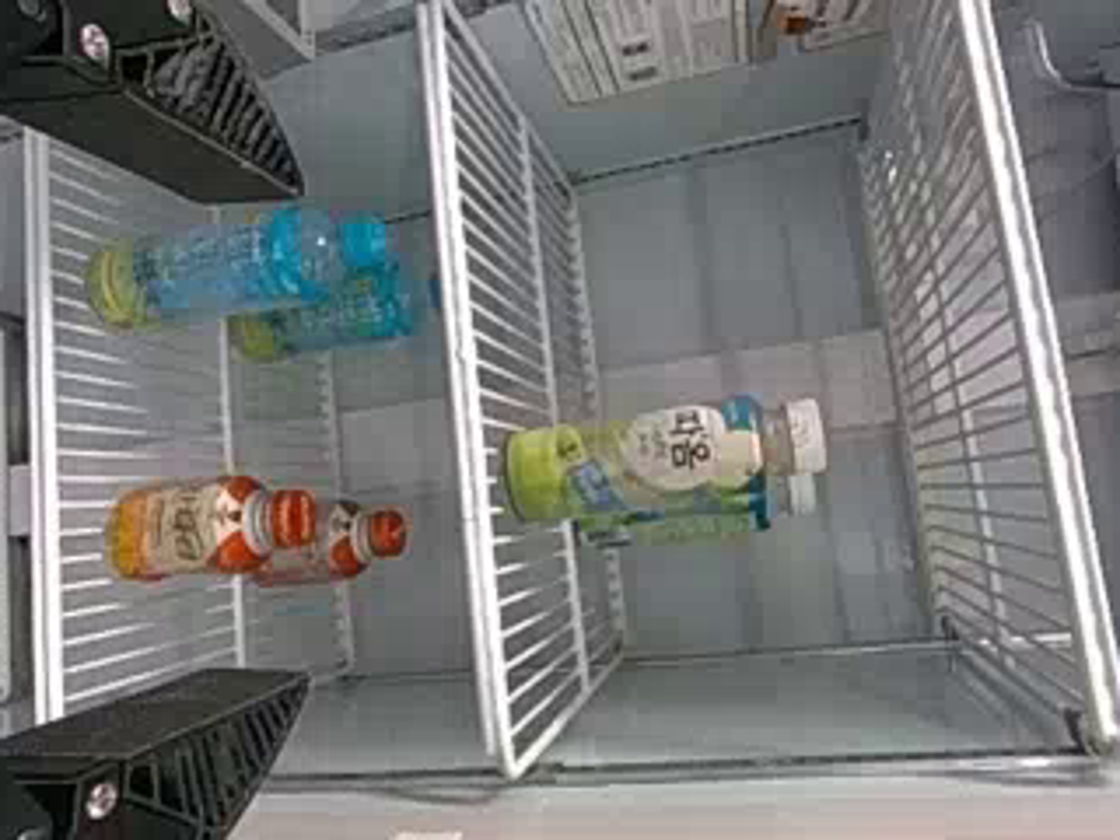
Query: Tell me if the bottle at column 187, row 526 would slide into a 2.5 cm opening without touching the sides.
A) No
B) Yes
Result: A
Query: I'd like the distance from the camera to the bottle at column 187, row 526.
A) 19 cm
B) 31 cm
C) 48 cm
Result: C
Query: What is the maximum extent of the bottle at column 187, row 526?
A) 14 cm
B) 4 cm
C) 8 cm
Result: A
